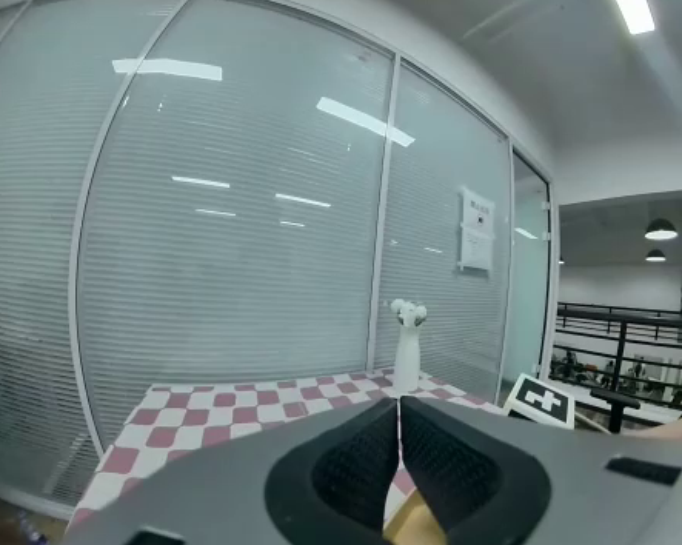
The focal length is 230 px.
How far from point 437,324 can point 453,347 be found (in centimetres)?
20.0

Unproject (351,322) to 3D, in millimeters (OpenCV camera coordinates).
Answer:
(40, 202, 926)

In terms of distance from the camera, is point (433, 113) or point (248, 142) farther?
point (433, 113)

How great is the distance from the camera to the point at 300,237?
2.813 ft

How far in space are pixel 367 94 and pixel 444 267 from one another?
94.1 cm

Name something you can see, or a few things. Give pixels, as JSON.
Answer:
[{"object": "glass wall", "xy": [236, 251]}]

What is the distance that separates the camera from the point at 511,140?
1.369 m

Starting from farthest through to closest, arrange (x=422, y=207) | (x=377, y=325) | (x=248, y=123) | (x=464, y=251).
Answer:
(x=464, y=251) → (x=422, y=207) → (x=377, y=325) → (x=248, y=123)

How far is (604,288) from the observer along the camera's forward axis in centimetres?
292.0

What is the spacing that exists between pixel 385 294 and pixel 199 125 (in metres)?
0.975

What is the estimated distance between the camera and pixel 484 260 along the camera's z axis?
1.240 m

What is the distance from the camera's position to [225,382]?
2.430 feet

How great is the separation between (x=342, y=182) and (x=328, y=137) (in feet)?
0.648

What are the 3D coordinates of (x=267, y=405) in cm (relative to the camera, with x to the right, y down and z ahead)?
(-22.7, 38.1, 62.5)

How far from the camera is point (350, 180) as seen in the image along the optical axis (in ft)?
3.025

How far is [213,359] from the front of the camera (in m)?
0.746

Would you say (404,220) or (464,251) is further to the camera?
(464,251)

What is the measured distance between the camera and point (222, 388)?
0.692 m
